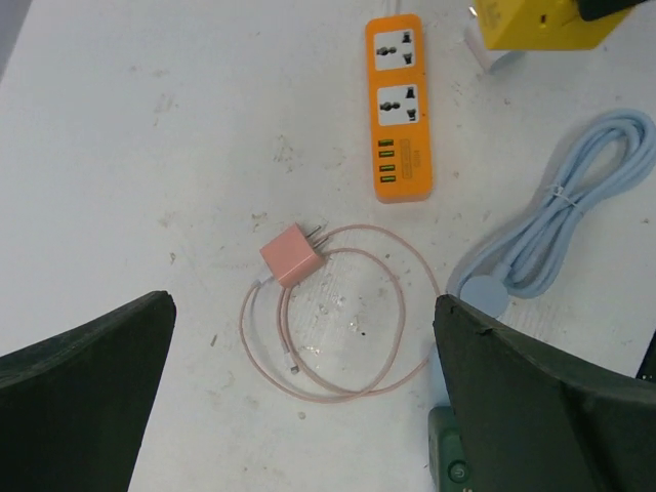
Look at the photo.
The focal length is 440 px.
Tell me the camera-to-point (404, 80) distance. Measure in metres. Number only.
0.381

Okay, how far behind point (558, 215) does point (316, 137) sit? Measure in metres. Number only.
0.061

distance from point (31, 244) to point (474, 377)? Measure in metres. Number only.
0.509

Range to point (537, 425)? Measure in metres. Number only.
0.079

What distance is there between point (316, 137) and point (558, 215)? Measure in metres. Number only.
0.221

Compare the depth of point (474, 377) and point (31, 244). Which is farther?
point (31, 244)

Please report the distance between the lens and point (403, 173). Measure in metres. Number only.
0.375

